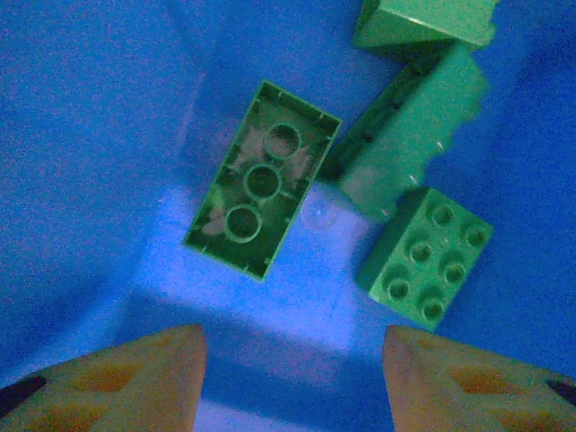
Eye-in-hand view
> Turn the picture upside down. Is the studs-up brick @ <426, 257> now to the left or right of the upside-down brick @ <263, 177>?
Left.
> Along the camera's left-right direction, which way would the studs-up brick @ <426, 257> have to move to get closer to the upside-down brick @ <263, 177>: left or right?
Left.
